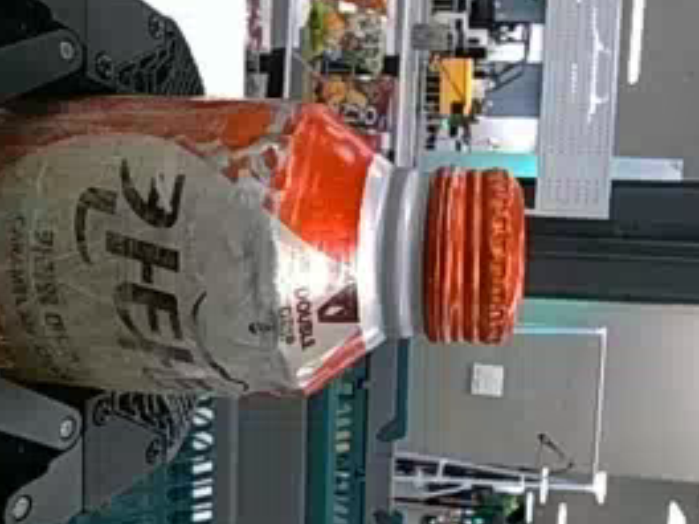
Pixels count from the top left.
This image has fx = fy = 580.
The spot at pixel (541, 520) is at a depth of 7.87 m.
From the look of it, the spot at pixel (507, 398) is 2.29 m from the camera.
From the viewpoint of this photo, the spot at pixel (385, 86) is 1.53 m away.
The estimated depth of the spot at pixel (562, 91) from the camera is 1.46 m.
